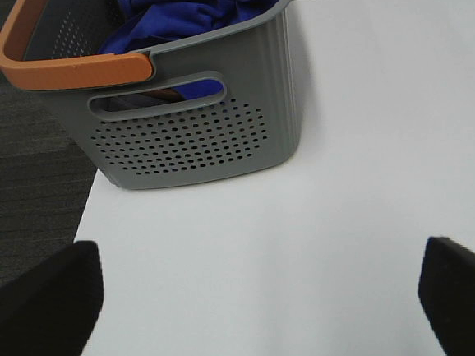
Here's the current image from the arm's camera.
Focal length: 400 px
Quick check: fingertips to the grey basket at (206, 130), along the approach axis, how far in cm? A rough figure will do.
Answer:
28
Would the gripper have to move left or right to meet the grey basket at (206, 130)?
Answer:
left
